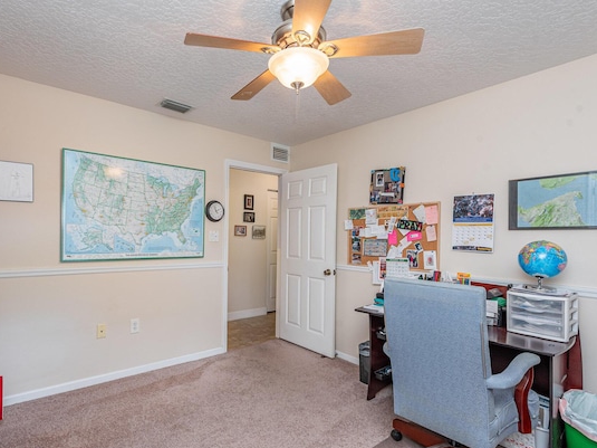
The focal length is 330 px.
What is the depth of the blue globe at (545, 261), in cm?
197.5
